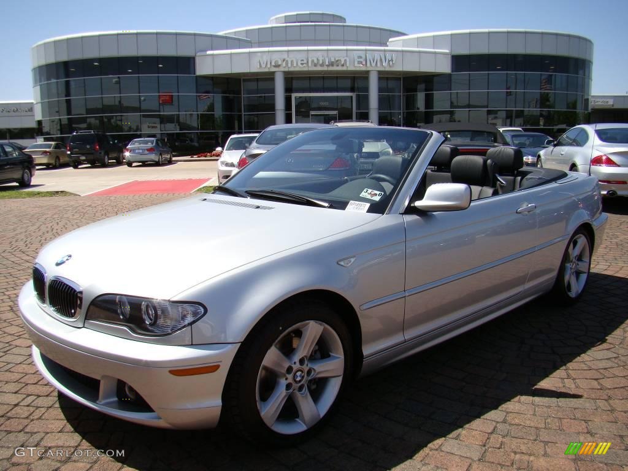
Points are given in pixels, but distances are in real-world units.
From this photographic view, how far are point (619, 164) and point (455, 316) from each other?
7.92 metres

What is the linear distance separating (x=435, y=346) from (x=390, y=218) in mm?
1184

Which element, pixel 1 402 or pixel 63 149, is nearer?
pixel 1 402

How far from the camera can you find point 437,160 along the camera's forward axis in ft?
16.2

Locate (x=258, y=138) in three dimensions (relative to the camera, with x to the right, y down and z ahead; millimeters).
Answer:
(-1384, -2424, 13430)

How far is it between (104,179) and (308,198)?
19511 millimetres

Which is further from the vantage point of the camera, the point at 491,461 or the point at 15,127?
the point at 15,127

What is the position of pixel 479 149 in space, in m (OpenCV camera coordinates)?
(2.63, -1.37, 8.59)

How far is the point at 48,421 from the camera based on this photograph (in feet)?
9.86

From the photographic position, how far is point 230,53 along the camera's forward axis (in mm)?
36062

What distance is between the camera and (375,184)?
3449mm

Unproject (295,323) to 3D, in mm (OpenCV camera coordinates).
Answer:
(-87, 422, 2580)

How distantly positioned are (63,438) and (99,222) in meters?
1.44

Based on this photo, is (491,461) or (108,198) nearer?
(491,461)

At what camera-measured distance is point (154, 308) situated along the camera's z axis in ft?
7.72

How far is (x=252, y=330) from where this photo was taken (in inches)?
96.2

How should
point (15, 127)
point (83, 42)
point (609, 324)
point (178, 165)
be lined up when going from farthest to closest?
point (15, 127), point (83, 42), point (178, 165), point (609, 324)

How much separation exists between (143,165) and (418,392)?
28770 millimetres

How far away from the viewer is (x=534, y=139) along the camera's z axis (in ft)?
57.3

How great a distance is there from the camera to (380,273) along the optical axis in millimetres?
2934

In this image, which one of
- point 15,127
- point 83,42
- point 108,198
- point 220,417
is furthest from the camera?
point 15,127

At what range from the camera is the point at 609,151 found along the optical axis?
9930 millimetres

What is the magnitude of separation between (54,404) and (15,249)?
5.19 meters
